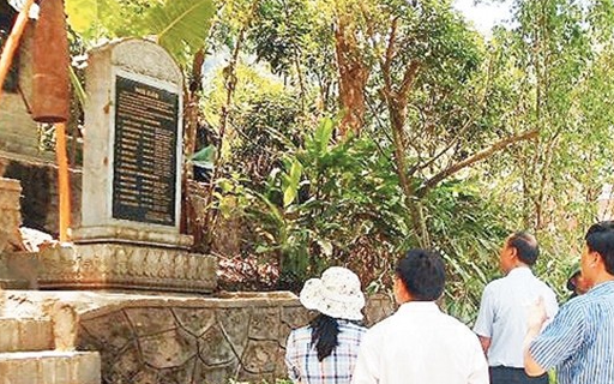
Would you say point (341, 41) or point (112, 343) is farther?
point (341, 41)

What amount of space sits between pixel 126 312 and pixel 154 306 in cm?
26

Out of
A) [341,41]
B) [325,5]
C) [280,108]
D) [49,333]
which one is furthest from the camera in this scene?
[280,108]

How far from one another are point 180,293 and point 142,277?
17.8 inches

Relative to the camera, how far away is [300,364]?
403cm

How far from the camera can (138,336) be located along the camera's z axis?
6548 mm

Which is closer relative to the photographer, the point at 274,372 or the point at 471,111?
the point at 274,372

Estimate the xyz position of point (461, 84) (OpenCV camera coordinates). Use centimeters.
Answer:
(218, -152, 1245)

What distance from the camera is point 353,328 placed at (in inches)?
161

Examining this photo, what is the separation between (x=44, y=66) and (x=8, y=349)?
2.57 meters

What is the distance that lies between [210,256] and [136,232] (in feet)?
3.04

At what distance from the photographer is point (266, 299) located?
26.0 ft

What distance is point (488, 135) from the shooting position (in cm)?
1315

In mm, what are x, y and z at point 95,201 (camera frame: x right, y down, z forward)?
(-1722, 72, 7321)

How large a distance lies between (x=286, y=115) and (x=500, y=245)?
6.13m

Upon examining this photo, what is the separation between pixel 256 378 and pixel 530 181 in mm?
6793

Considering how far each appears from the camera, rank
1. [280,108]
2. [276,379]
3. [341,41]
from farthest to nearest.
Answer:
[280,108], [341,41], [276,379]

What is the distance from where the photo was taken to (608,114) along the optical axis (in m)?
11.4

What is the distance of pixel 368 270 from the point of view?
33.2 feet

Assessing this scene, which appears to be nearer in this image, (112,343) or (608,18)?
(112,343)

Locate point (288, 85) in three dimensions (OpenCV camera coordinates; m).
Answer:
(-0.35, -2.00, 16.72)

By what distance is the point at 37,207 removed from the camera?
37.4 ft

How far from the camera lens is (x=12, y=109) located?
12919 mm
